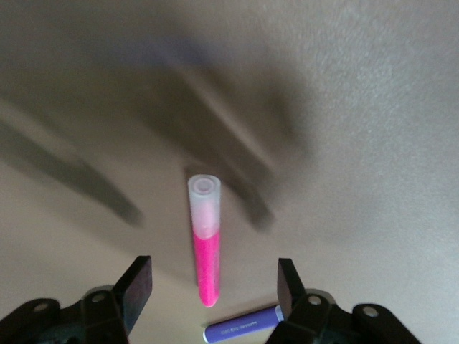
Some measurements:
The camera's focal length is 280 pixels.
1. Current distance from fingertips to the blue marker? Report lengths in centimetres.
11.2 cm.
